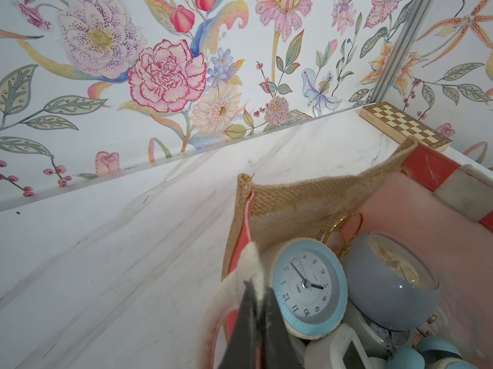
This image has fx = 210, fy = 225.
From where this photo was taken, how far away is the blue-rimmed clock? Maybe 197 mm.
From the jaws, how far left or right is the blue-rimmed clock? I'd say 45 mm to the right.
